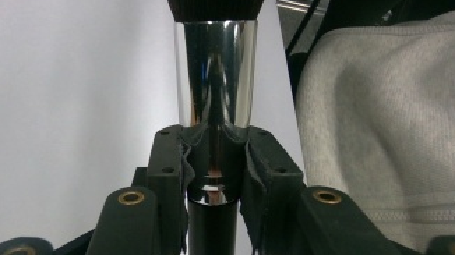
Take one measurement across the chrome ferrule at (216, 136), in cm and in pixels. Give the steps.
True size ≈ 5.1 cm
Opposite edges: (216, 21), (216, 204)
Apparent size = 204 - 21 = 183 px
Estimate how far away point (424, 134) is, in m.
0.196
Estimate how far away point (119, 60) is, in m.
0.209
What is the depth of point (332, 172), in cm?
24.2
